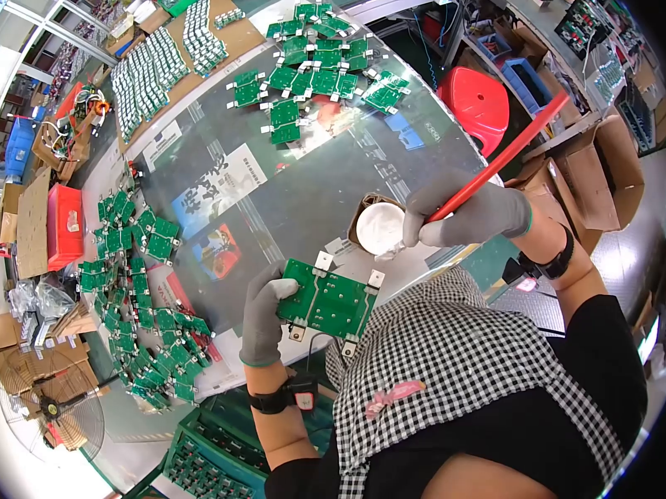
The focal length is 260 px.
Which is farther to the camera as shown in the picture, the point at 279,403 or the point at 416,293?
the point at 416,293

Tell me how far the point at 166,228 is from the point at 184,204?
8.4 cm

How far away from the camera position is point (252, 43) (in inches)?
21.70

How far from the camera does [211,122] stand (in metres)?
0.58

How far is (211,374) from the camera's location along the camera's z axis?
2.035 feet

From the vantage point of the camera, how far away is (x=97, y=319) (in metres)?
0.66

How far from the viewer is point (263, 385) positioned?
30.1 cm

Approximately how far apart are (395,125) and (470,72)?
65.9cm

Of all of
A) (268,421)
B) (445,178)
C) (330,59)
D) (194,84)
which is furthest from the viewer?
(194,84)

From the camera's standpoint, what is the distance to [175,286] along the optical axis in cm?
61.8

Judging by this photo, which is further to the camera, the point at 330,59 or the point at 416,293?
the point at 330,59

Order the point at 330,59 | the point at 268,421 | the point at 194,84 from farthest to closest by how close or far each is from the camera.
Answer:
the point at 194,84 > the point at 330,59 > the point at 268,421

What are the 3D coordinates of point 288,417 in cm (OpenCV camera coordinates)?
(-5.7, 24.2, 30.7)

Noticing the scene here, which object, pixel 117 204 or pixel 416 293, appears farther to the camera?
pixel 117 204

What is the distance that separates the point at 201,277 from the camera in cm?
60.4

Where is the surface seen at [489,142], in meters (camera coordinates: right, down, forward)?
(0.683, -0.440, 0.878)

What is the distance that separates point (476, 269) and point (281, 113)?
4.267 ft

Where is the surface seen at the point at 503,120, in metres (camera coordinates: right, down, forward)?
(0.723, -0.516, 0.790)

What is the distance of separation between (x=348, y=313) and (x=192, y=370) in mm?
578

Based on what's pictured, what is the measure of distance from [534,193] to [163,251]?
4.690ft

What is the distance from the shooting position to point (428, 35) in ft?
3.67

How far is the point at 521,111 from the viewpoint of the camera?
108.6cm

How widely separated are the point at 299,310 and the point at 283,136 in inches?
16.43
